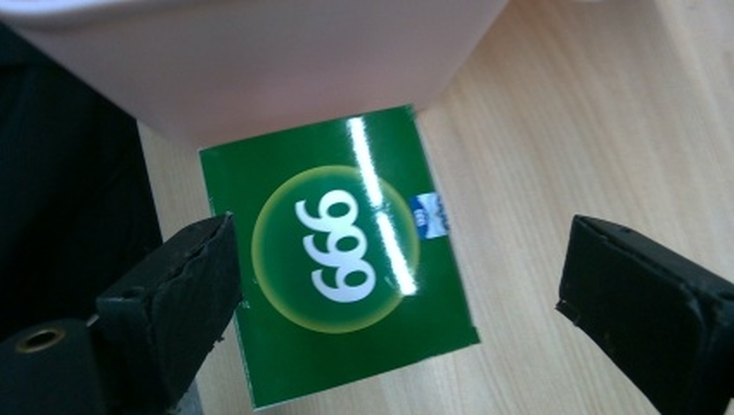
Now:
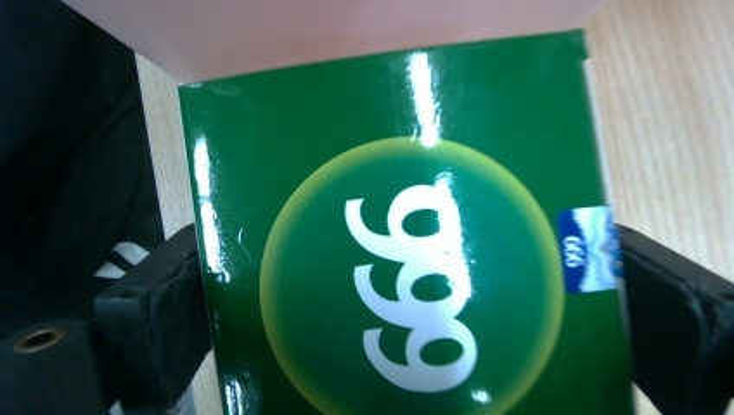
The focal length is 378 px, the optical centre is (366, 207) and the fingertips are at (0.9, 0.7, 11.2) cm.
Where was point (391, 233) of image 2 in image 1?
[322, 217]
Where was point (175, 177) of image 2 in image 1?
[174, 217]
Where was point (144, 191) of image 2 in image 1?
[132, 241]
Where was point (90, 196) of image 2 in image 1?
[88, 248]
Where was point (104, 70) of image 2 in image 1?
[106, 143]
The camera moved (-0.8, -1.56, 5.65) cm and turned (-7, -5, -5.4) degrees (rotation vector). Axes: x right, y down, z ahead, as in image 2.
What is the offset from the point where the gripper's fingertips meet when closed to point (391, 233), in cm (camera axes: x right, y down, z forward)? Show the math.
Same point in image 1: (322, 217)
Lens distortion: small
Corrected for the turn = (322, 217) rotated by (7, 5, 5.4) degrees = (356, 168)
Disparity in y = 168 − 233 = -65 px
Pixels from centre = 168 − 207 = -39 px
Depth = (focal length × move down − pixels from centre × move ahead) / disparity = (378 × (-1.56) − (-39) × 5.65) / (-65) = (-589.68 − (-220.35)) / (-65) = -369.33 / (-65) = 5.7 cm
Right of the camera = (x − centre x) × depth / focal length = (391 − 366) × 5.7 / 378 = 0.4 cm
Down from the camera = (y − centre y) × depth / focal length = (233 − 207) × 5.7 / 378 = 0.4 cm
Offset = (right, down, depth) − fingertips = (0.4, 0.4, 5.7) − (0.9, 0.7, 11.2) = (-0.5, -0.3, -5.5) cm
Would closing now pinch that exact spot? no
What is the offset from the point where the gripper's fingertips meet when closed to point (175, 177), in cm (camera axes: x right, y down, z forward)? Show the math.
Same point in image 1: (174, 217)
Lens distortion: small
Corrected for the turn = (174, 217) rotated by (7, 5, 5.4) degrees = (215, 155)
Disparity in x = 215 − 175 = 40 px
Pixels from centre = 215 − 366 = -151 px
Depth = (focal length × move right − pixels from centre × move ahead) / disparity = (378 × (-0.8) − (-151) × 5.65) / 40 = (-302.4 − (-853.15)) / 40 = 550.75 / 40 = 13.8 cm
Right of the camera = (x − centre x) × depth / focal length = (175 − 366) × 13.8 / 378 = -7.0 cm
Down from the camera = (y − centre y) × depth / focal length = (177 − 207) × 13.8 / 378 = -1.1 cm
Offset = (right, down, depth) − fingertips = (-7.0, -1.1, 13.8) − (0.9, 0.7, 11.2) = (-7.9, -1.8, 2.6) cm
Would closing now pinch that exact spot? no
